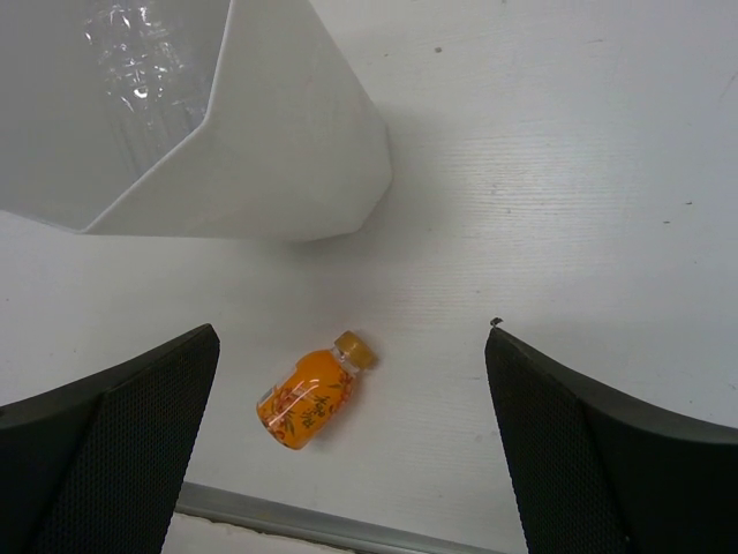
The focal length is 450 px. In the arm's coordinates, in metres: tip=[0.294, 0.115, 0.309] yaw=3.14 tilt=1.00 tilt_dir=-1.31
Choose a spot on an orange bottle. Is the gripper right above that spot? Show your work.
Orange bottle: pixel (301, 404)
Spot straight below the gripper: (481, 321)
Gap right in the image ≈ -0.154 m
Gap up in the image ≈ -0.077 m
Image right, in the arm's axes = (cos(yaw), sin(yaw)) = (cos(3.14), sin(3.14)) = (-1.000, 0.002)
Image up, in the arm's axes = (-sin(yaw), cos(yaw)) = (-0.002, -1.000)
Move = gap right × image right + gap up × image up = -0.154 × (-1.000, 0.002) + (-0.077) × (-0.002, -1.000) = (0.154, 0.077) m
Target = tip + move = (0.294, 0.115) + (0.154, 0.077) = (0.448, 0.192) m
Length of the move = √(0.154² + 0.077²) = 0.172 m
Lined up (within 0.02 m)? 0.172 ≥ 0.02, so no
